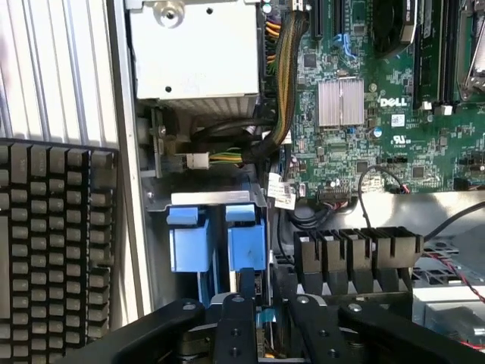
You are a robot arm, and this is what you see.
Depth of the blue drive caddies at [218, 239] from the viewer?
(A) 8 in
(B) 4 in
A
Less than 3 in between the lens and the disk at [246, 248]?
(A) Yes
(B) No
B
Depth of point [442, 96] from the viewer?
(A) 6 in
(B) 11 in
B
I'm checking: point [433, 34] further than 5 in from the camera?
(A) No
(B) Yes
B
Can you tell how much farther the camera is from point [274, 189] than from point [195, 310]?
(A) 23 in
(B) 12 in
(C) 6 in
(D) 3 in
C
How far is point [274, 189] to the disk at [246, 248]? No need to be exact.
3 in
